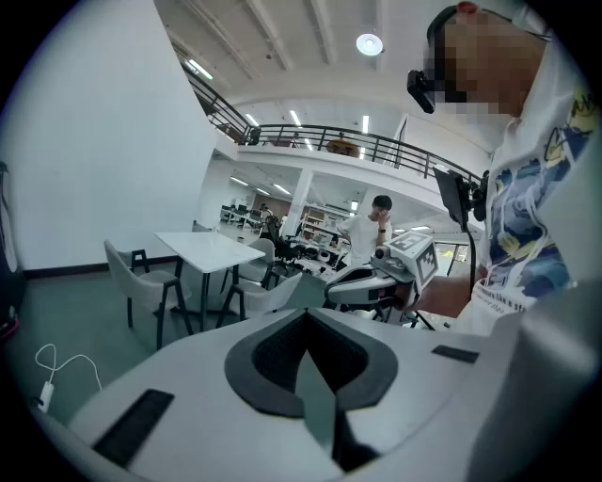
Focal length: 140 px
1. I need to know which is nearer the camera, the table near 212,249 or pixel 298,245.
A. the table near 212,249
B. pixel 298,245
A. the table near 212,249
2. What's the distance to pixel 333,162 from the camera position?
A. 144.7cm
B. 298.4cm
B. 298.4cm
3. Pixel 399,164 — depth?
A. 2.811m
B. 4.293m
A. 2.811m
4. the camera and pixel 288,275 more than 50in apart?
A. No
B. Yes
B. Yes
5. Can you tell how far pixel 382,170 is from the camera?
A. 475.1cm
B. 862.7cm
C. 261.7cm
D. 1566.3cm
C. 261.7cm
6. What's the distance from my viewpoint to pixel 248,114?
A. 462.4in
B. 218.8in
B. 218.8in
